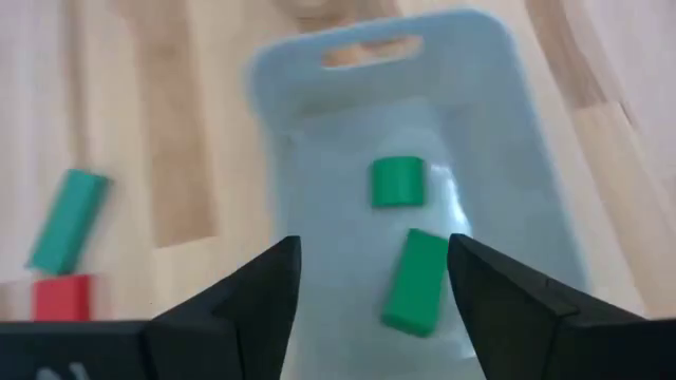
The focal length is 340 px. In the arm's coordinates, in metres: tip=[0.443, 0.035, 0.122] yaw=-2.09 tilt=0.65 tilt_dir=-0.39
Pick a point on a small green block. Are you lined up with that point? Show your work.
Small green block: at (397, 172)
Going straight down, the gripper lands at: (375, 270)
Error right in the picture ≈ 0.015 m
Error up in the picture ≈ 0.057 m
Picture right, in the arm's axes = (cos(yaw), sin(yaw)) = (cos(-2.09), sin(-2.09)) = (-0.496, -0.868)
Picture up, in the arm's axes = (-sin(yaw), cos(yaw)) = (0.868, -0.496)
Move = error right · picture right + error up · picture up = 0.015 · (-0.496, -0.868) + 0.057 · (0.868, -0.496) = (0.042, -0.041) m
New position = tip + move = (0.443, 0.035) + (0.042, -0.041) = (0.485, -0.006) m
Distance to move = √(0.042² + (-0.041)²) = 0.059 m
Lined up (within 0.02 m)? 0.059 ≥ 0.02, so no
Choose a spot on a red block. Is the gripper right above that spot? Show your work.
Red block: at (61, 291)
Going straight down, the gripper lands at: (375, 270)
Error right in the picture ≈ -0.207 m
Error up in the picture ≈ -0.016 m
Picture right, in the arm's axes = (cos(yaw), sin(yaw)) = (cos(-2.09), sin(-2.09)) = (-0.496, -0.868)
Picture up, in the arm's axes = (-sin(yaw), cos(yaw)) = (0.868, -0.496)
Move = error right · picture right + error up · picture up = -0.207 · (-0.496, -0.868) + (-0.016) · (0.868, -0.496) = (0.089, 0.188) m
New position = tip + move = (0.443, 0.035) + (0.089, 0.188) = (0.532, 0.223) m
Distance to move = √(0.089² + 0.188²) = 0.208 m
Lined up (within 0.02 m)? 0.208 ≥ 0.02, so no
